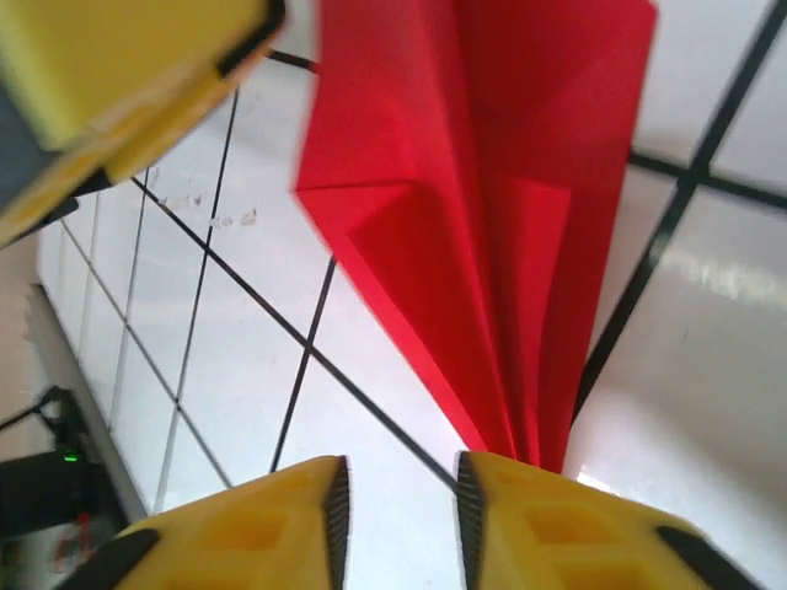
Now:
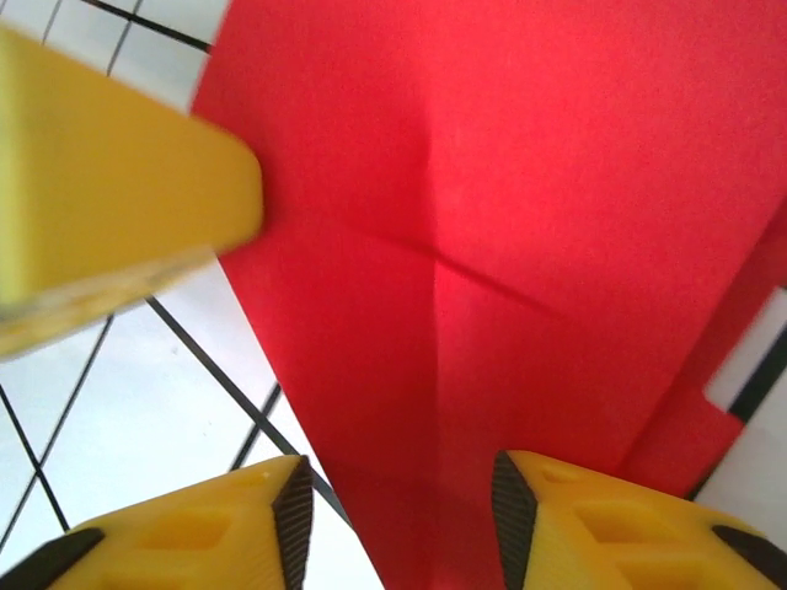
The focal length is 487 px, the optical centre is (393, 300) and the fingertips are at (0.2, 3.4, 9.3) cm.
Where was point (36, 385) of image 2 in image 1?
[163, 342]
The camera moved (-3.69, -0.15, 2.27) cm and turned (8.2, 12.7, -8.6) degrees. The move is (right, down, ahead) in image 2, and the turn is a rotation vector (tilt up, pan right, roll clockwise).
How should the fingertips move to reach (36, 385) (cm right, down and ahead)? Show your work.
Same point in image 1: (163, 342)
Lens distortion: small
With the camera's turn undone = (163, 342) rotated by (-8.2, -12.7, 8.6) degrees = (-4, 375)
Parallax in x = -4 − 36 = -40 px
Pixels from centre = -4 − 393 = -397 px
Depth = (focal length × move right − pixels from centre × move ahead) / parallax = (487 × (-3.69) − (-397) × 2.27) / (-40) = (-1797.03 − (-901.19)) / (-40) = -895.84 / (-40) = 22.4 cm
Right of the camera ≈ -16.6 cm
Down from the camera ≈ 4.0 cm
From the fingertips = (right, down, depth) − fingertips = (-16.6, 4.0, 22.4) − (0.2, 3.4, 9.3) = (-16.8, 0.6, 13.1) cm
Between the fingers? no
